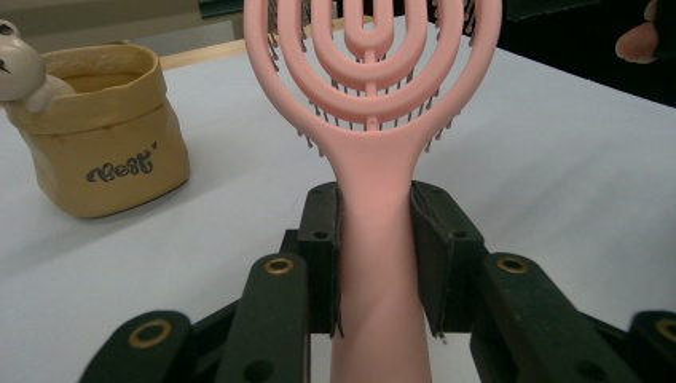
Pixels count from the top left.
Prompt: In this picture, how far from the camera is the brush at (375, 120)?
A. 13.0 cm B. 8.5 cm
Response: B.

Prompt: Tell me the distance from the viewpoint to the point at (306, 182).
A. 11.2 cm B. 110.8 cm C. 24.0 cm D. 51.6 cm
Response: C.

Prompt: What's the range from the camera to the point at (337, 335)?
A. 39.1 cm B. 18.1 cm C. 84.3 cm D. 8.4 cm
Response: D.

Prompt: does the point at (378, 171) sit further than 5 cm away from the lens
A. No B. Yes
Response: B.

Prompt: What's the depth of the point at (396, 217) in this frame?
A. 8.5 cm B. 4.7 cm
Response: A.

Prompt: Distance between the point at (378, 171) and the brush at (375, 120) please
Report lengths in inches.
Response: 0.5 in

